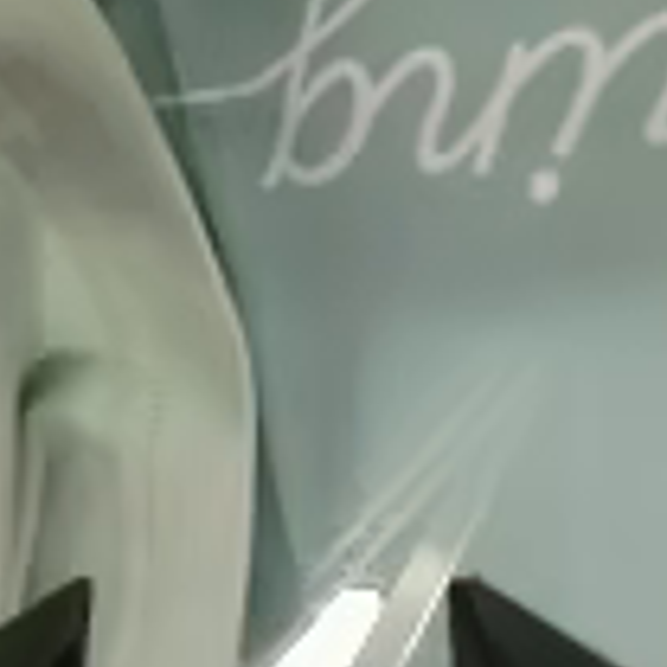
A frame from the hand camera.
### Estimate the distance between the camera and pixel x=445, y=574.
0.214 metres

### Looking at this photo, what's the depth of pixel x=272, y=125?
0.201 metres

### For this image, determine the depth of pixel x=400, y=16.
0.187 metres

### How far does the camera sit from pixel x=439, y=221?
0.195 metres

### Which is the far one, pixel x=638, y=144 or pixel x=195, y=394?
pixel x=195, y=394

### What depth does the camera see pixel x=253, y=163 at?
0.204 metres

